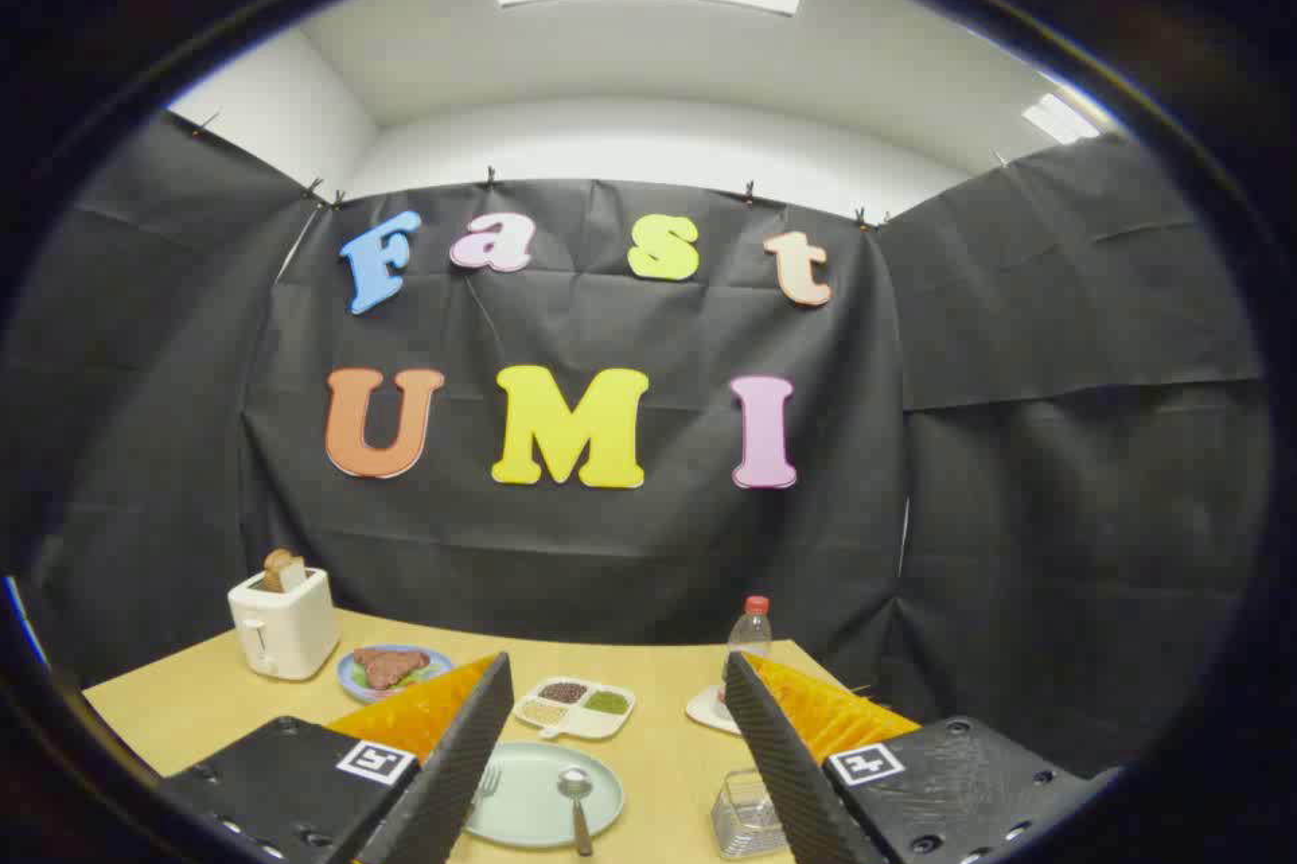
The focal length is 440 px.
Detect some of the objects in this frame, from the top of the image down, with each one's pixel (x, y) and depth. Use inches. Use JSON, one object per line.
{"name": "colorful foam letter", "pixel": [498, 241], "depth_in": 37.7}
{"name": "colorful foam letter", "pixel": [662, 249], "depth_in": 40.4}
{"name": "colorful foam letter", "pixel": [370, 255], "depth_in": 34.6}
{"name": "colorful foam letter", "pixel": [795, 259], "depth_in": 41.3}
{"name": "colorful foam letter", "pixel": [351, 389], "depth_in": 35.1}
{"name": "colorful foam letter", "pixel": [603, 423], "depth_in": 39.7}
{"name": "colorful foam letter", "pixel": [764, 464], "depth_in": 40.3}
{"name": "clear plastic bottle", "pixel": [751, 633], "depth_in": 20.7}
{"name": "cooked steak", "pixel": [382, 668], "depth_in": 20.4}
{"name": "white plate", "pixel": [705, 708], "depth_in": 21.9}
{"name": "white plate", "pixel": [553, 719], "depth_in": 19.8}

